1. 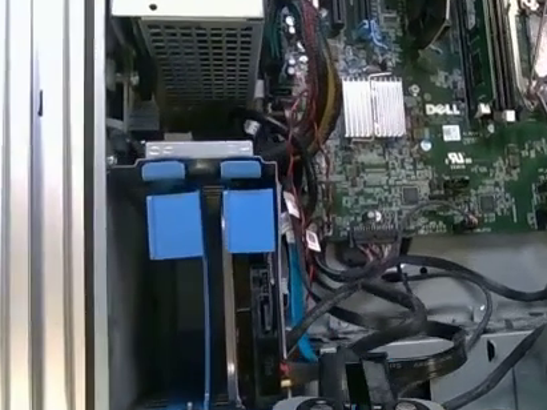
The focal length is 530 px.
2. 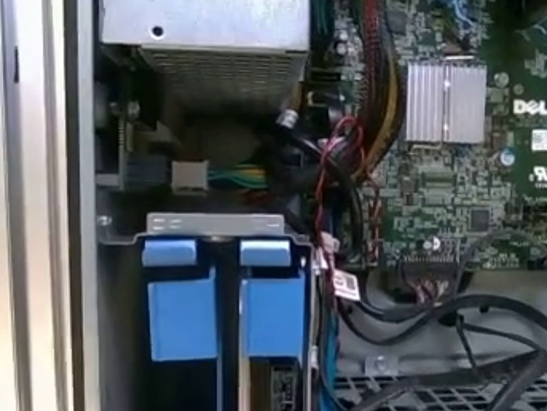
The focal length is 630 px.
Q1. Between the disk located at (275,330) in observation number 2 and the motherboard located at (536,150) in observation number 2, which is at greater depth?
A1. the motherboard

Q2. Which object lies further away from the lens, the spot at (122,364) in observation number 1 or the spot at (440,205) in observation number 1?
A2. the spot at (440,205) in observation number 1

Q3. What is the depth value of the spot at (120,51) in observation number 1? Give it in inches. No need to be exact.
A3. 9 inches

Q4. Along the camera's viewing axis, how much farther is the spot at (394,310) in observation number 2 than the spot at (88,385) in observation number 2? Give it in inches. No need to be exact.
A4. 6 inches

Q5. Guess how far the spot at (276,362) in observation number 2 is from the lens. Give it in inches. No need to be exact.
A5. 8 inches

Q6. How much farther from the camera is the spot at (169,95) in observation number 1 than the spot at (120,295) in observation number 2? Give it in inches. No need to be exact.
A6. 3 inches

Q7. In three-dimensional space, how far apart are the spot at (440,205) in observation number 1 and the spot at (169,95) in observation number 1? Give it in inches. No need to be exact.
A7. 8 inches

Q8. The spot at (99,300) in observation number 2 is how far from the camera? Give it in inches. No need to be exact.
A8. 8 inches

